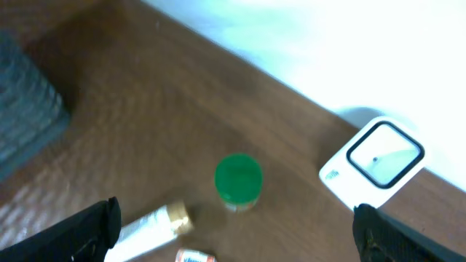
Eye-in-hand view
(1) When sorting by increasing size, is it an error if the white barcode scanner comes later than the tan cap at (180,220)?
1) yes
2) no
Solution: 2)
(2) Could the robot's hand more easily wrap fully around the white barcode scanner than around the tan cap at (180,220)?
1) no
2) yes
Solution: 1)
(3) In a Cartesian frame with y pointing up over the image, would subtracting the y of the tan cap at (180,220) from the y of the white barcode scanner give a negative or positive number?
1) positive
2) negative
Solution: 1)
(4) When the white barcode scanner is dragged toward the photo's centre, which side of it leads, right or left?
1) right
2) left
Solution: 2)
(5) In OpenGL-style texture coordinates with v = 0 at the bottom of the image, which has the greater v, the tan cap at (180,220) or the white barcode scanner?
1) the white barcode scanner
2) the tan cap
Solution: 1)
(6) If I tell a helper to swap the white barcode scanner with the tan cap at (180,220), in which direction would they carry the white barcode scanner across the image, right or left?
1) right
2) left
Solution: 2)
